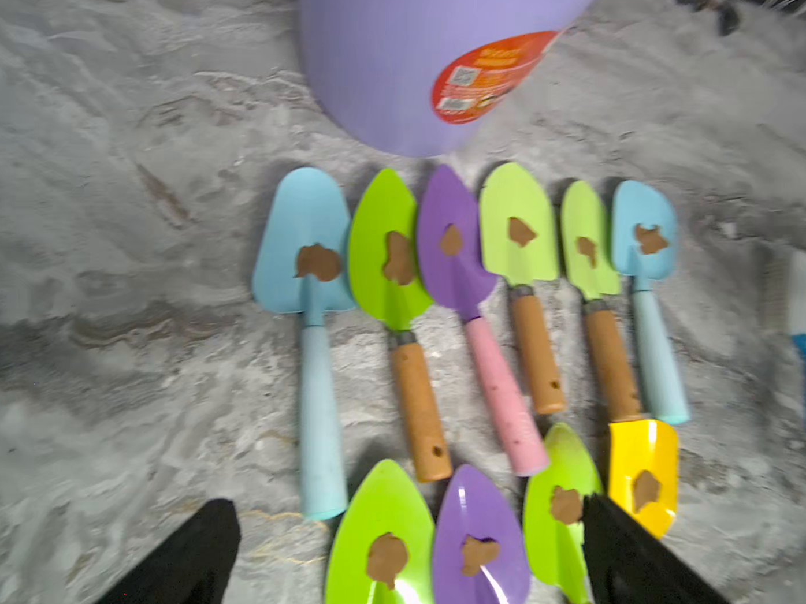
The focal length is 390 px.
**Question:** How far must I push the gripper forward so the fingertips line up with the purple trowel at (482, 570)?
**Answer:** 3.6 inches or so.

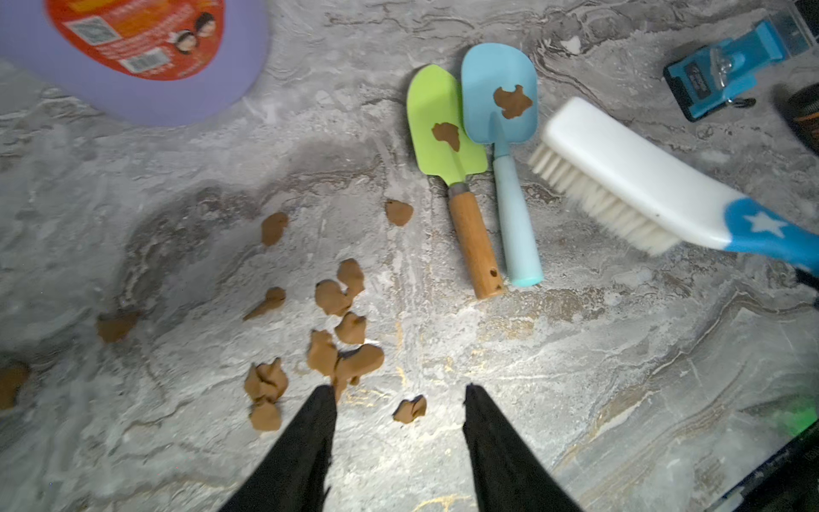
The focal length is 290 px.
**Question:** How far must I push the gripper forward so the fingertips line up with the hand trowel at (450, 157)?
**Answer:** 7.6 inches or so.

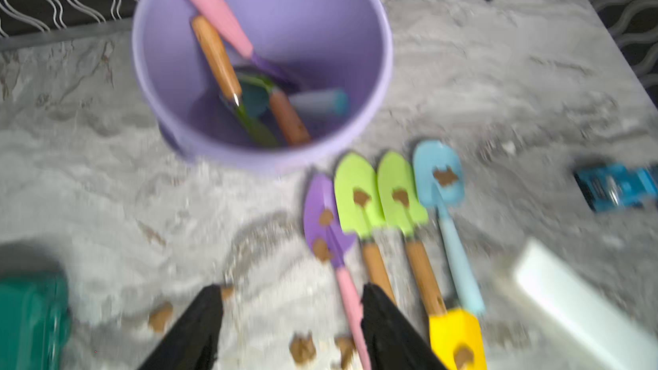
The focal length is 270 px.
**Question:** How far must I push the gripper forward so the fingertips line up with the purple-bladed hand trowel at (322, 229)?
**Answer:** 8.0 inches or so.

